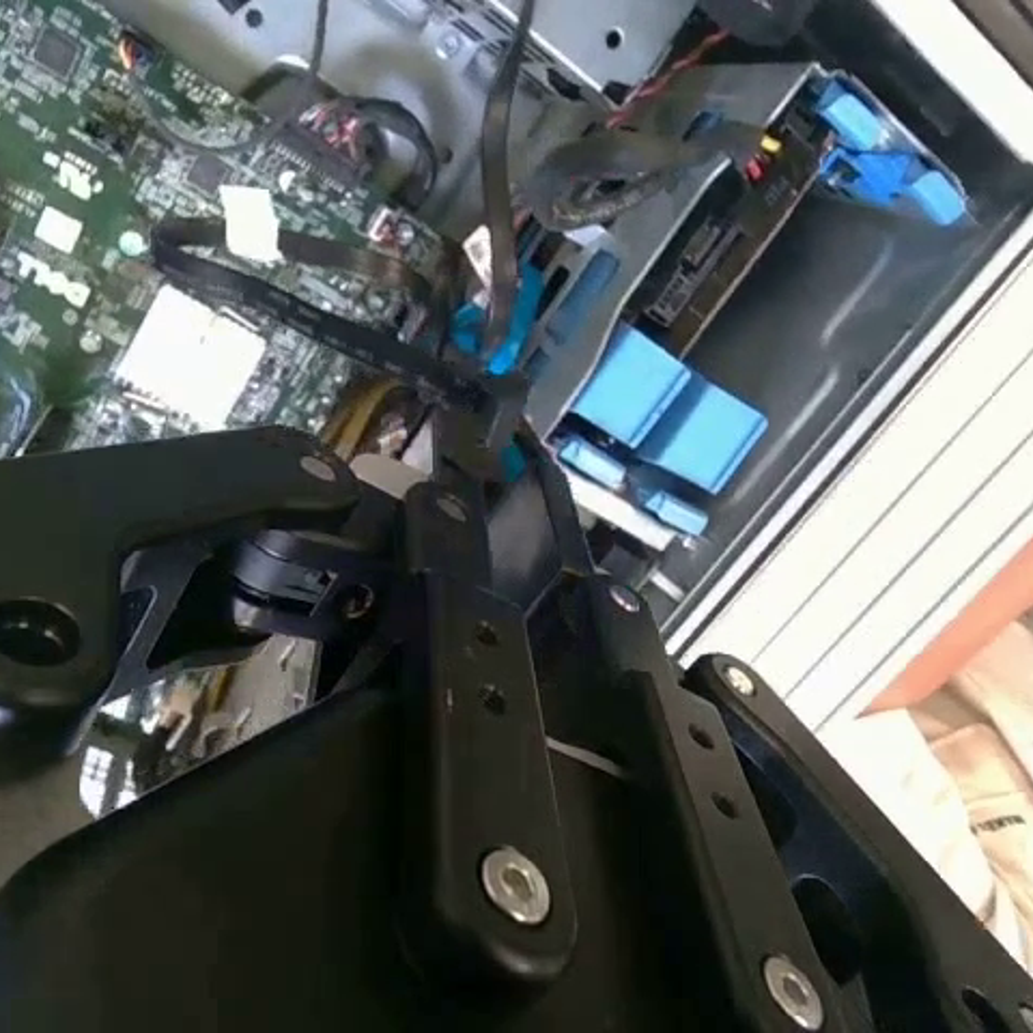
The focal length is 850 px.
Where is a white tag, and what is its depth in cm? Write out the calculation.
Location: (250, 216)
Edge pixels: (248, 188), (252, 259)
Span in the image = sqrt((252 - 248)**2 + (259 - 188)**2) = 71 px
Actual span ~ 1.7 cm
Depth = focal length * actual span / span in the image = 850 * 1.7 / 71 = 20.4 cm
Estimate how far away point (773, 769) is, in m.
0.104
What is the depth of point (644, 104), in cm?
25.6
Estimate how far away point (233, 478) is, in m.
0.101
